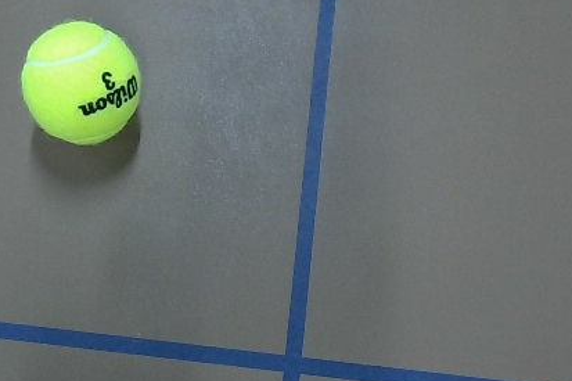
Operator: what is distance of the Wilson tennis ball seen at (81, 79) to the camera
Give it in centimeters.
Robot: 35.0 centimeters from the camera.
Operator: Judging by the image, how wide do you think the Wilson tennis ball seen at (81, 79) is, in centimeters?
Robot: Around 6.5 centimeters, I'd say.
